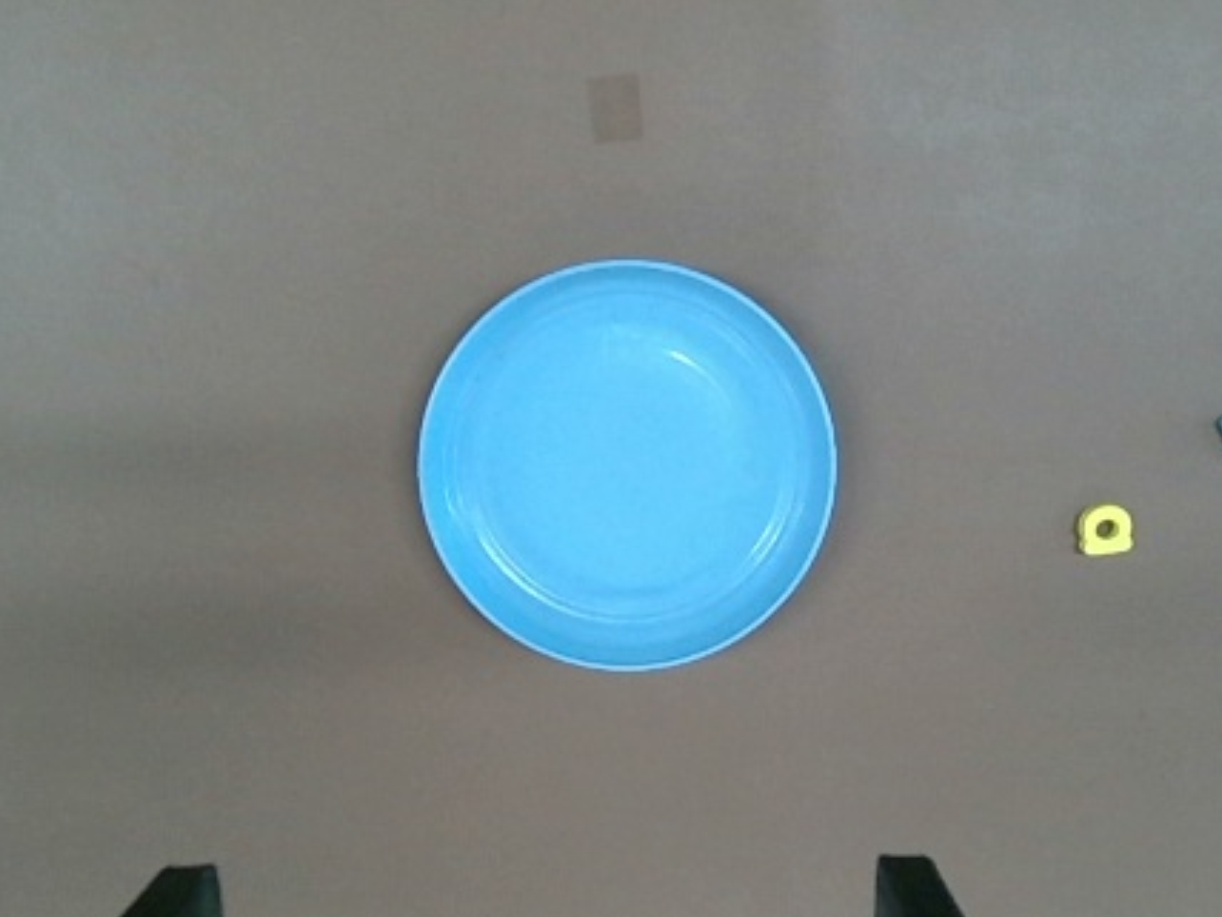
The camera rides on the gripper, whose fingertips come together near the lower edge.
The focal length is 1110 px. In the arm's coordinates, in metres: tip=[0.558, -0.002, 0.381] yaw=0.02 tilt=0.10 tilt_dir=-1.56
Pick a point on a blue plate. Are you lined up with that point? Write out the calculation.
Blue plate: at (626, 435)
Spot straight below the gripper: (605, 447)
Error right in the image ≈ 0.010 m
Error up in the image ≈ 0.006 m
Image right, in the arm's axes = (cos(yaw), sin(yaw)) = (cos(0.02), sin(0.02)) = (1.000, 0.020)
Image up, in the arm's axes = (-sin(yaw), cos(yaw)) = (-0.020, 1.000)
Move = error right * image right + error up * image up = 0.010 * (1.000, 0.020) + 0.006 * (-0.020, 1.000) = (0.010, 0.006) m
New position = tip + move = (0.558, -0.002) + (0.010, 0.006) = (0.568, 0.004) m
Distance to move = sqrt(0.010^2 + 0.006^2) = 0.012 m
Lined up (within 0.02 m)? 0.012 < 0.02, so yes
